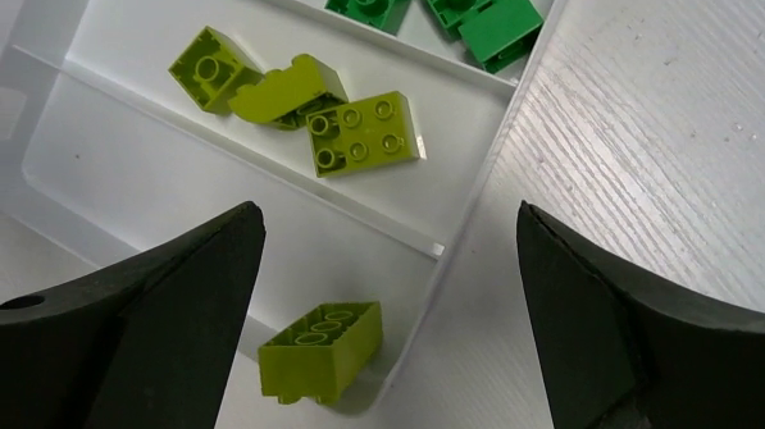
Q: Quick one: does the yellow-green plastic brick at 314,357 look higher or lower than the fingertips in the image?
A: Lower
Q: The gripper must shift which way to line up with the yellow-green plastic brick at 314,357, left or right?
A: Left
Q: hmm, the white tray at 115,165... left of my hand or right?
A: Left
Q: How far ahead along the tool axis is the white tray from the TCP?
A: Roughly 3.8 inches
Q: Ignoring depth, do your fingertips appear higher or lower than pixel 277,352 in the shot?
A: Higher
